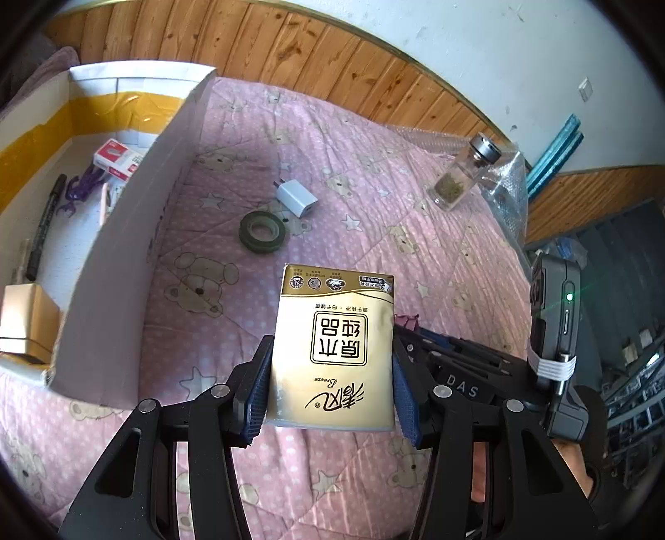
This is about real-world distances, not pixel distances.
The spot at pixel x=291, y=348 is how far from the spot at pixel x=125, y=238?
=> From the spot at pixel x=125, y=238 to the spot at pixel x=291, y=348 it is 9.6 cm.
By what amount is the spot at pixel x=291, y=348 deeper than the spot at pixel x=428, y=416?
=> The difference in camera distance, the spot at pixel x=291, y=348 minus the spot at pixel x=428, y=416, is 3.2 cm.
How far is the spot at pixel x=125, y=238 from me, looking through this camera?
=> The picture puts the spot at pixel x=125, y=238 at a depth of 9.4 cm.
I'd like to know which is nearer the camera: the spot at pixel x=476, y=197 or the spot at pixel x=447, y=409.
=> Of the spot at pixel x=476, y=197 and the spot at pixel x=447, y=409, nearest the camera position is the spot at pixel x=447, y=409.
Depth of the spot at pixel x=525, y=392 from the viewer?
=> Along the camera's viewing axis, the spot at pixel x=525, y=392 is 9.6 cm out.
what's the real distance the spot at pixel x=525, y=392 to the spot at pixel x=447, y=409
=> A straight line from the spot at pixel x=525, y=392 to the spot at pixel x=447, y=409 would be 7.7 cm long.
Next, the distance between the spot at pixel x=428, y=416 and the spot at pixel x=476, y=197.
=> The distance of the spot at pixel x=428, y=416 from the spot at pixel x=476, y=197 is about 80.1 cm.
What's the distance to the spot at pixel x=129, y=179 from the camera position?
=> The z-distance from the camera to the spot at pixel x=129, y=179 is 8.2 cm.
